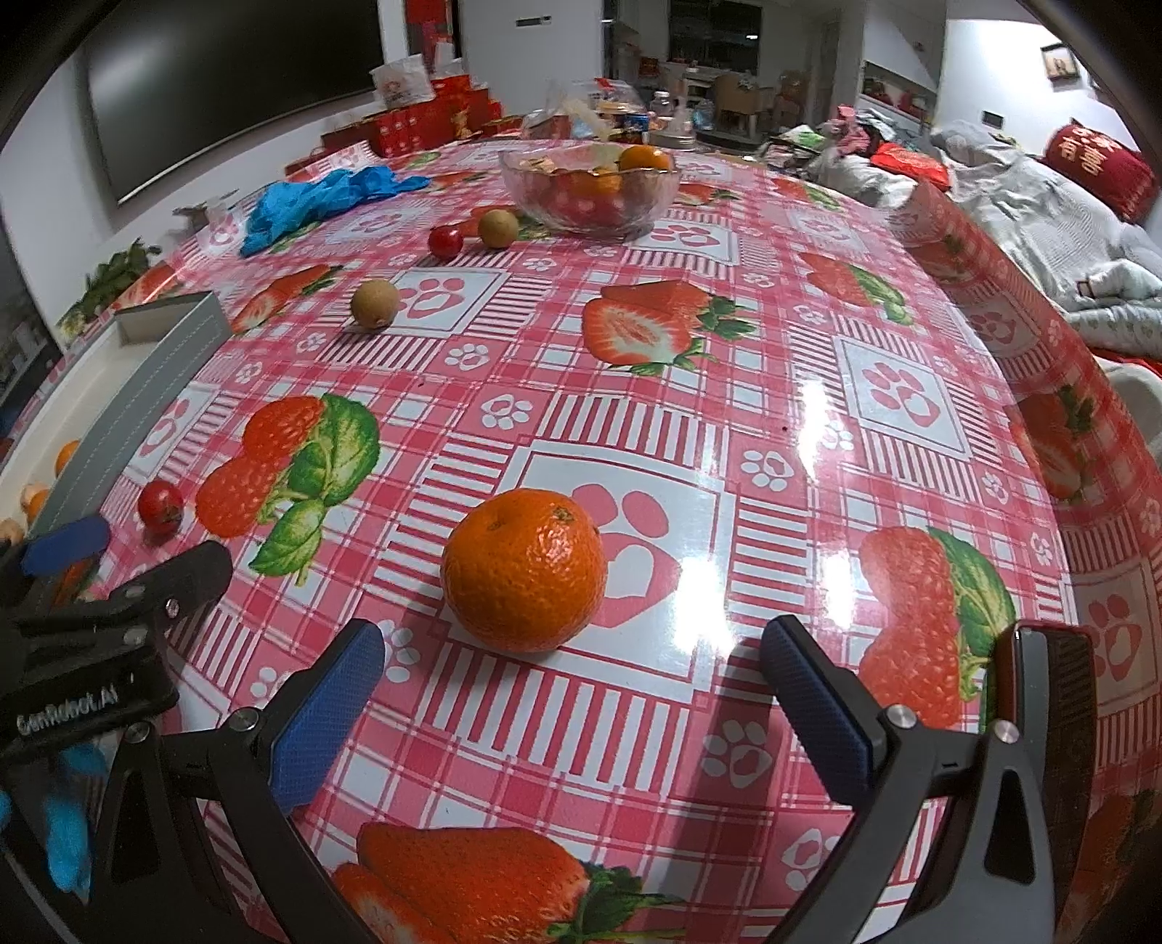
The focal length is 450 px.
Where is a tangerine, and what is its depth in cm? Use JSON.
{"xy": [525, 568], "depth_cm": 8.9}
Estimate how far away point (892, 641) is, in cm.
10.5
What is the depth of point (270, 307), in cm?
23.2
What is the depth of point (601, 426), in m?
0.154
